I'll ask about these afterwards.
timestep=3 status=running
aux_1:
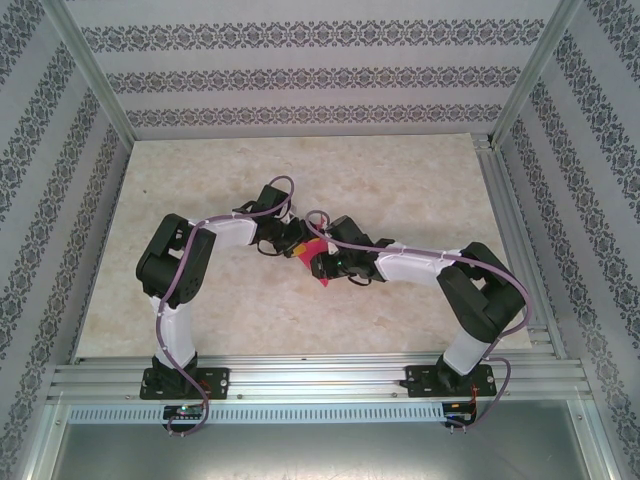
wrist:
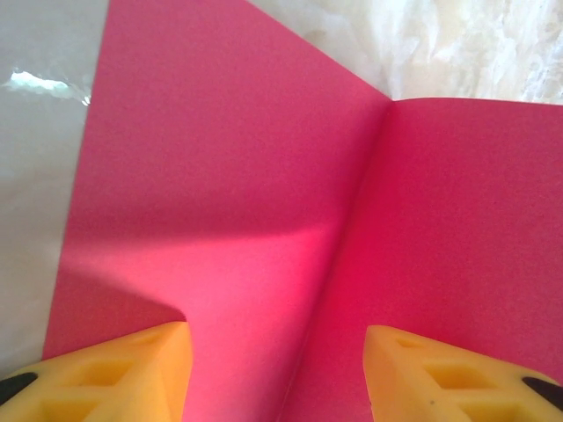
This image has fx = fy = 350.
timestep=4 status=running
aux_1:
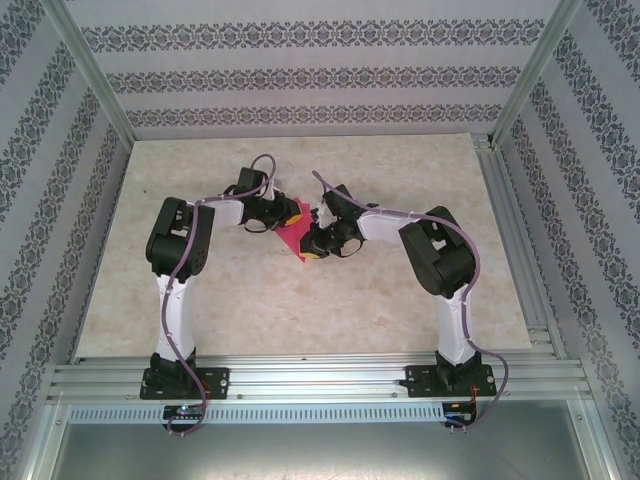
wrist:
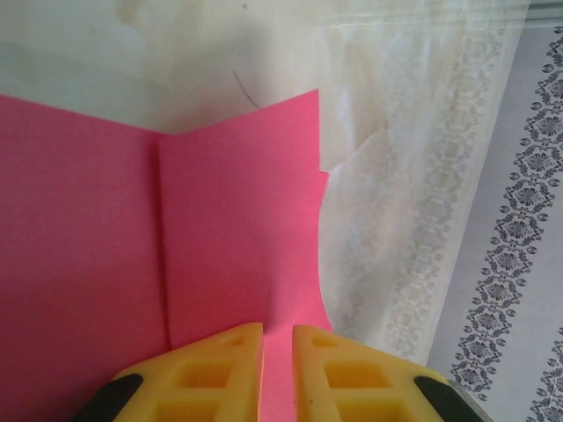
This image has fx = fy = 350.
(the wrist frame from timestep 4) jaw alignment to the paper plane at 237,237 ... Left: 1.0 centimetres, up: 3.0 centimetres
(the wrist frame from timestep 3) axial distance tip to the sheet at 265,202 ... 1.9 centimetres
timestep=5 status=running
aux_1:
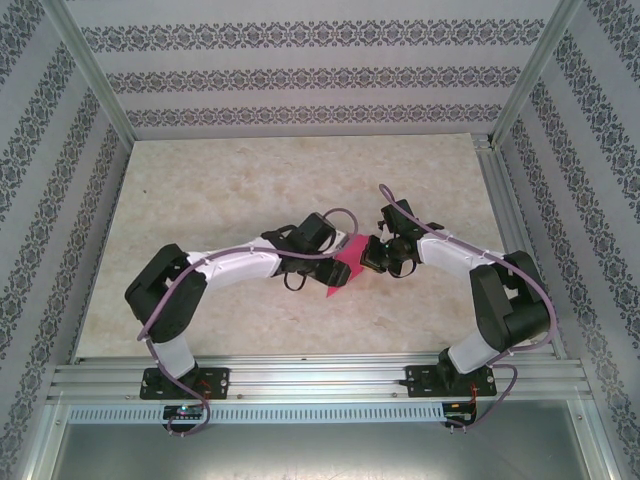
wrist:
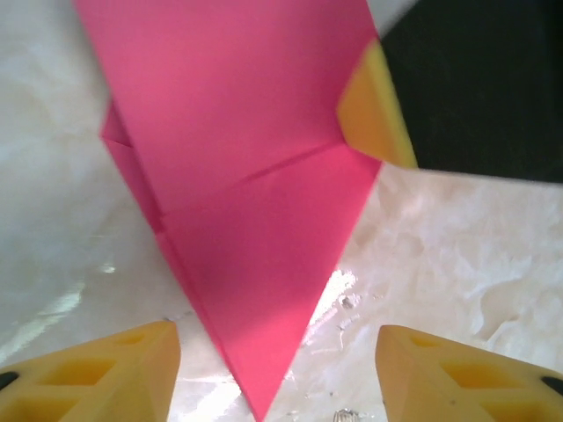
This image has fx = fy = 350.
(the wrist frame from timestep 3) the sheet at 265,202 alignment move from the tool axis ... Left: 0.4 centimetres, up: 3.3 centimetres
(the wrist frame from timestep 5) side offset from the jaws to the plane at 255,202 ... Left: 0.9 centimetres
